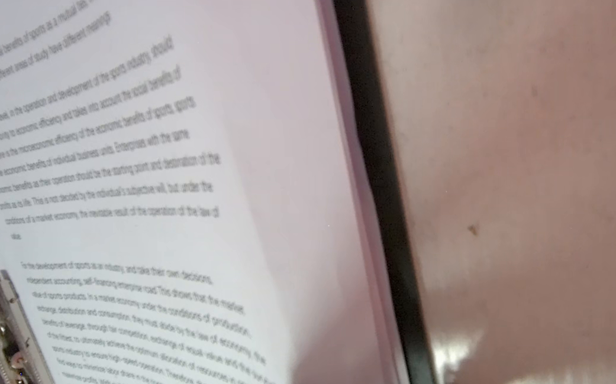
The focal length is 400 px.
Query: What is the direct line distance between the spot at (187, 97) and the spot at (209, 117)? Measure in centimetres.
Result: 0.7
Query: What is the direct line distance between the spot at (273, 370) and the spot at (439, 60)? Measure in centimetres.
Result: 8.8
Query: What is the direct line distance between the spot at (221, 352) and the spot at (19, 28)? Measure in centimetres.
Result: 11.1
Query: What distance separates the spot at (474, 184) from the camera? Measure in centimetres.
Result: 7.3
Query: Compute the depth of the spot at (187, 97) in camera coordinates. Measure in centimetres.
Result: 9.7
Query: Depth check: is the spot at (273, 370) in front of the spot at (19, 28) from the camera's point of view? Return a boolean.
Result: true
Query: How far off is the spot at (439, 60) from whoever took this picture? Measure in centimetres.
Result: 7.0
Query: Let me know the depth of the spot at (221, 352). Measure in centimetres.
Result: 12.2
